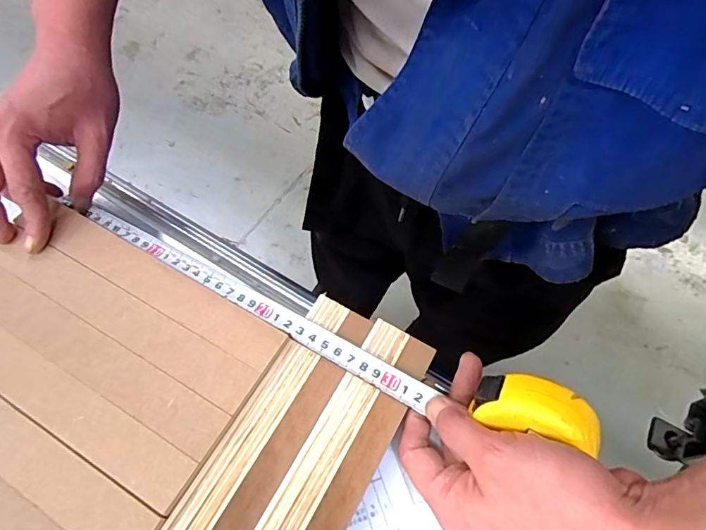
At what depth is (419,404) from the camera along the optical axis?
0.297m

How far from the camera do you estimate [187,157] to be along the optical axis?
1539mm

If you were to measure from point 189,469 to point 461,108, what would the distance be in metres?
0.242

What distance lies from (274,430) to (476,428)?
121 mm

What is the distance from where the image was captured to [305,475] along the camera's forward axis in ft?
0.900

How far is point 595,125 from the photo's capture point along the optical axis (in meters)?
0.194

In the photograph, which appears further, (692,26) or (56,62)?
(56,62)

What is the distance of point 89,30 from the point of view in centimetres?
33.1

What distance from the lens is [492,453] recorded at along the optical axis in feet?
0.757

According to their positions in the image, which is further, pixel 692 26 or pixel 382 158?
pixel 382 158

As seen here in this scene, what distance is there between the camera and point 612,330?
1323 millimetres

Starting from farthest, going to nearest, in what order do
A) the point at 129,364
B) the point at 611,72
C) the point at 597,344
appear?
the point at 597,344 → the point at 129,364 → the point at 611,72

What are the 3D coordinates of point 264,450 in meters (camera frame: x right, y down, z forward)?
(-0.053, 0.112, 0.281)

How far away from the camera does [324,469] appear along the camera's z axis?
276 mm

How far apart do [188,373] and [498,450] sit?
189 mm

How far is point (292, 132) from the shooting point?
1618 mm

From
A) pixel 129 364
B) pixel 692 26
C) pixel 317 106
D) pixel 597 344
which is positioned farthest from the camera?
pixel 317 106

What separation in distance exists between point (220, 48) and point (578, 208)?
1.829 metres

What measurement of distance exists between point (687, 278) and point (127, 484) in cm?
161.7

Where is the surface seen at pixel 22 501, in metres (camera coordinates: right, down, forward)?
(-0.181, 0.129, 0.255)

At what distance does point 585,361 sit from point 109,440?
50.56 inches

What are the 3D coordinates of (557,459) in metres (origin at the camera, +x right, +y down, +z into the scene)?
(0.096, 0.091, 0.218)

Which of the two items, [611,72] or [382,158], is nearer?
[611,72]
